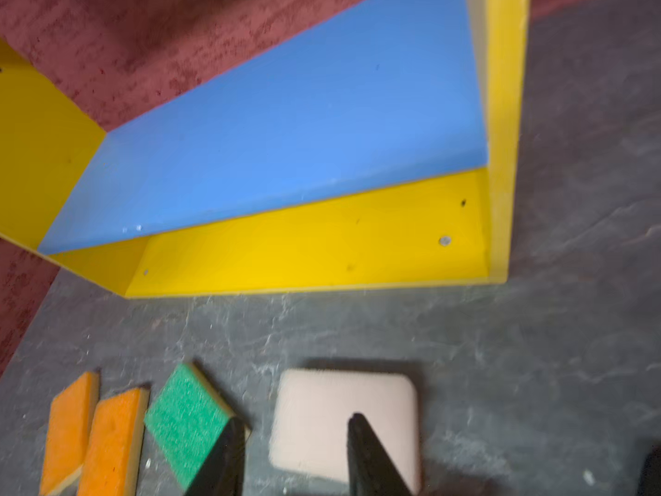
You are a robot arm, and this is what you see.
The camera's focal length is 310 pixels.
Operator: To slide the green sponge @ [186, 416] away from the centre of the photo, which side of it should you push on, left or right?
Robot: right
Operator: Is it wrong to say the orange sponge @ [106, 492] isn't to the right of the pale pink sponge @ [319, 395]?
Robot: no
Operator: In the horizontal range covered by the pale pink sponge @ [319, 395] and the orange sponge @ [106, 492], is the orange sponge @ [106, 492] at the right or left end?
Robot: left
